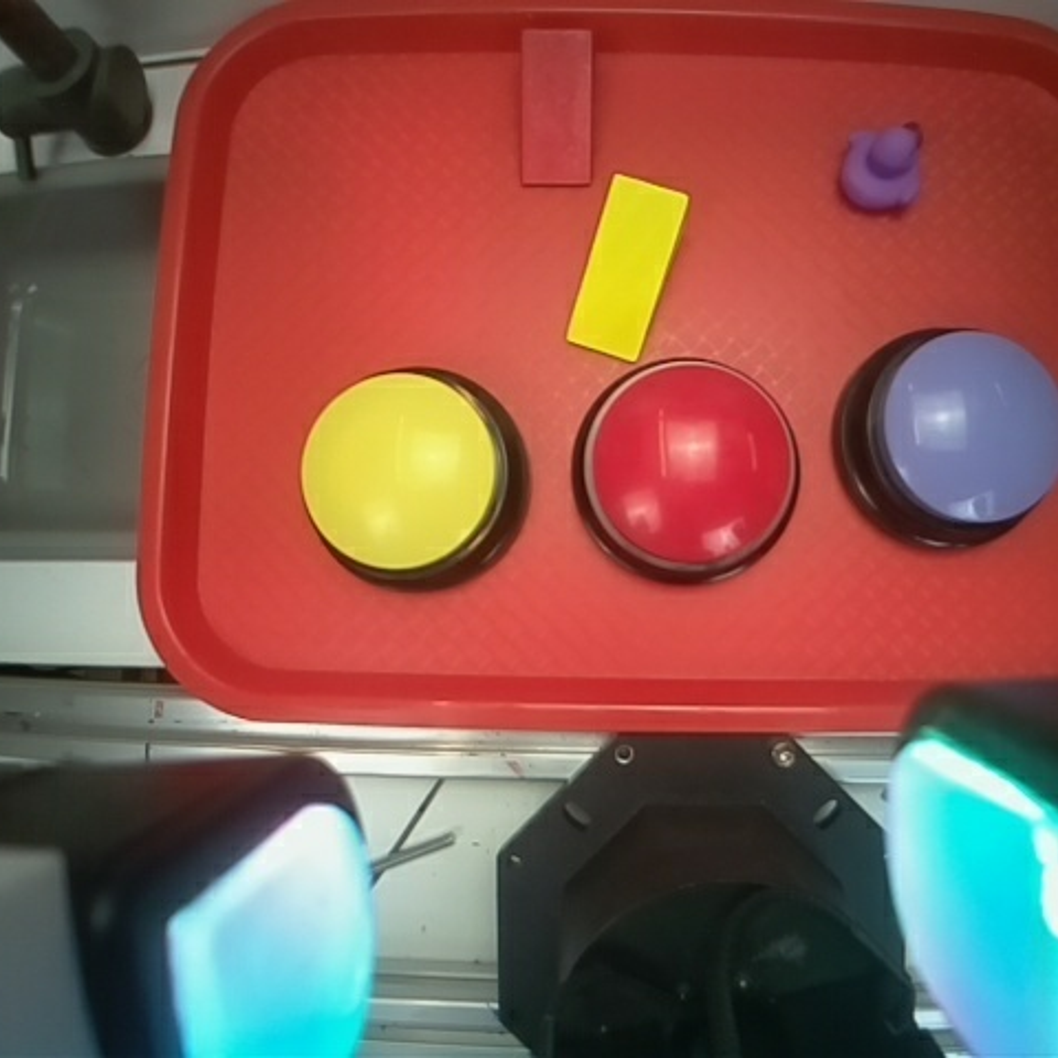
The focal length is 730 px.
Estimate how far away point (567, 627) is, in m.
0.29
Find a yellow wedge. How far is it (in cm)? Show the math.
Pixel: (629, 265)
Opposite edges: (601, 351), (654, 183)
Span in pixels = √((654 − 601)² + (351 − 183)²) = 176 px
True span ≈ 6.7 cm
Depth = focal length × true span / span in pixels = 730 × 6.7 / 176 = 27.8 cm
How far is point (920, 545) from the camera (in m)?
0.29
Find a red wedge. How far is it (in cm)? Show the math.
Pixel: (554, 104)
Opposite edges: (521, 108), (591, 108)
Span in pixels = 591 − 521 = 70 px
True span ≈ 3.0 cm
Depth = focal length × true span / span in pixels = 730 × 3.0 / 70 = 31.3 cm
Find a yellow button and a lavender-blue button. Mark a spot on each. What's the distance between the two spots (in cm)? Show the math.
Yellow button: pixel (406, 474), depth ≈ 26.2 cm
Lavender-blue button: pixel (957, 430), depth ≈ 26.3 cm
Gap in the image plane ≈ 20.1 cm
Depth gap = 26.3 − 26.2 = 0.1 cm
Straight-line distance = √(gap in the image plane² + depth gap²) = √(20.1² + 0.1²) = 20.1 cm
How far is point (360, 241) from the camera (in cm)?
29.8
